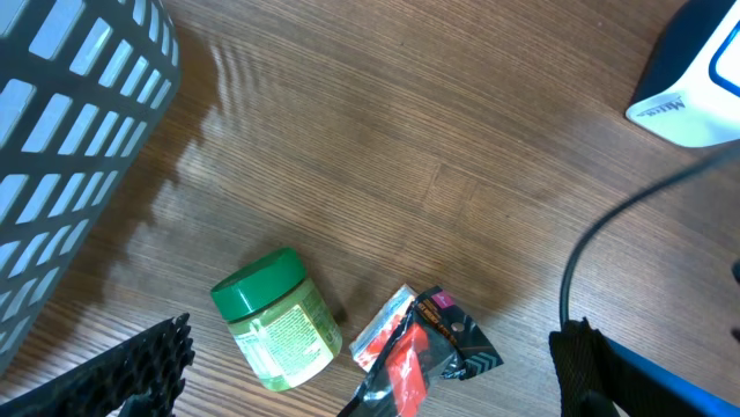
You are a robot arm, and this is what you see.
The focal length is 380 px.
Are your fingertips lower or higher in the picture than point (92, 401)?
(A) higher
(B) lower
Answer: A
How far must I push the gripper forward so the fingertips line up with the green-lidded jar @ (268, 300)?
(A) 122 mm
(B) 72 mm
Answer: A
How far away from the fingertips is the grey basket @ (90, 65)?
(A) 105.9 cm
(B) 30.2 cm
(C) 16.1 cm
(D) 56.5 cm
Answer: C
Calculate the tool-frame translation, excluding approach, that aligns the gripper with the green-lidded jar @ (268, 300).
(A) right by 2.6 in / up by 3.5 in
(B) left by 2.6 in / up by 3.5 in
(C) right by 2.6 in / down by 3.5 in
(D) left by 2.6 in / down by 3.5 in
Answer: D
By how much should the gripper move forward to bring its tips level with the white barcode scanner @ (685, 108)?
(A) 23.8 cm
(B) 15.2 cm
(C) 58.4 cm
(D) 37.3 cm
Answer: A
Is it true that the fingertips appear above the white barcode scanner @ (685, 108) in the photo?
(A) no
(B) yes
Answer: A
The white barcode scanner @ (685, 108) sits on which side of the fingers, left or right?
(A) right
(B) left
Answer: A
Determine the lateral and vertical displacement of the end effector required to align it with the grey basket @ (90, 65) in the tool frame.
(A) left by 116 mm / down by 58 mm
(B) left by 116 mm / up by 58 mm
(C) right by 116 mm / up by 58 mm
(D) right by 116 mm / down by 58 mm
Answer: B
